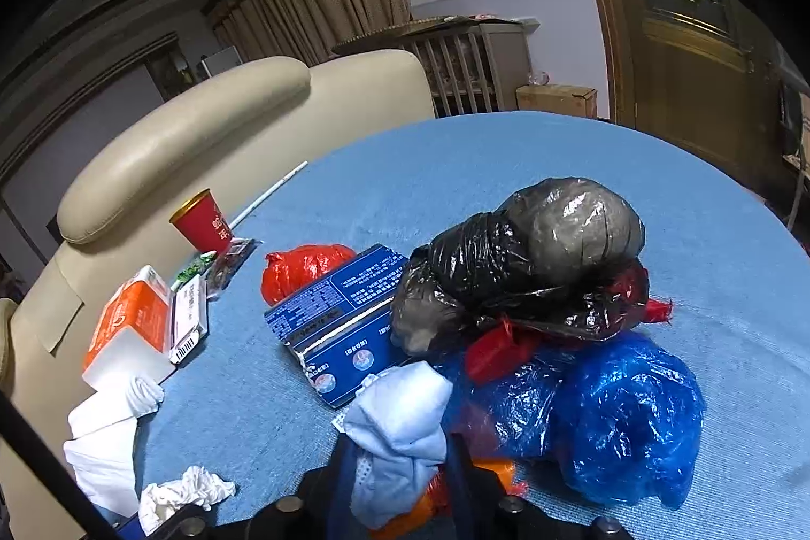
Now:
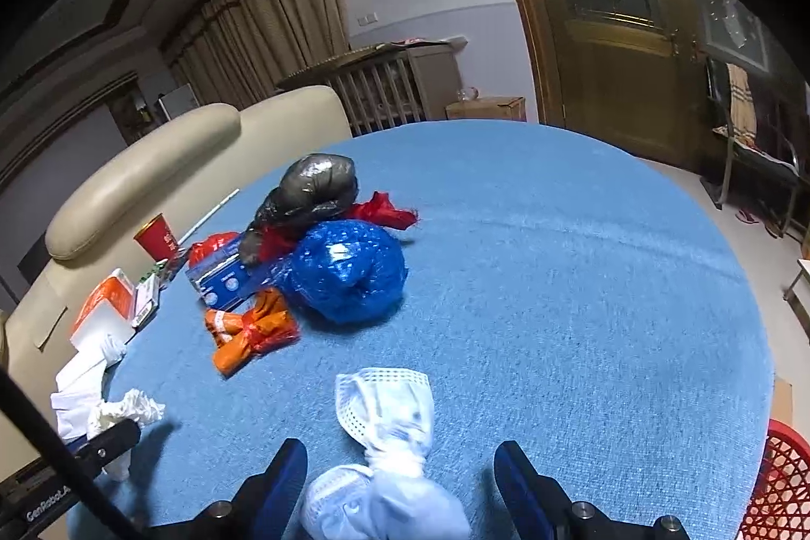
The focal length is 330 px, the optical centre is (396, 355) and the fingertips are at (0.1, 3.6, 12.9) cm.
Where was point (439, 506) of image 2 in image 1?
out of view
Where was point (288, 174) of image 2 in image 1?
[540, 212]
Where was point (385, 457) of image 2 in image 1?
out of view
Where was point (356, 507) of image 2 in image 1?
out of view
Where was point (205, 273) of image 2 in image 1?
[313, 337]
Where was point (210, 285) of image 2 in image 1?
[324, 362]
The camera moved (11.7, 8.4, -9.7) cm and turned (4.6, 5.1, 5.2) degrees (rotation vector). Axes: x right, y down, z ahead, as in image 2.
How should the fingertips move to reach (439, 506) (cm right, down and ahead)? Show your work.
Match in image 1: out of view, so can't triangulate
Depth by eye ≈ 11.4 cm
Right of the camera ≈ 1.6 cm
Down from the camera ≈ 5.6 cm
Offset = (right, down, depth) − fingertips = (1.6, 5.6, 11.4) − (0.1, 3.6, 12.9) = (1.5, 2.0, -1.5) cm
If I closed now, would that point be between the fingertips? maybe
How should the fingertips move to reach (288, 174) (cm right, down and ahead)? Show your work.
Match in image 1: (540, 212)
Lens distortion: too large to triangulate
Depth by eye ≈ 20.6 cm
Right of the camera ≈ -7.9 cm
Down from the camera ≈ -13.3 cm
Offset = (right, down, depth) − fingertips = (-7.9, -13.3, 20.6) − (0.1, 3.6, 12.9) = (-8.0, -16.9, 7.7) cm
If I closed now, would that point be between the fingertips? no
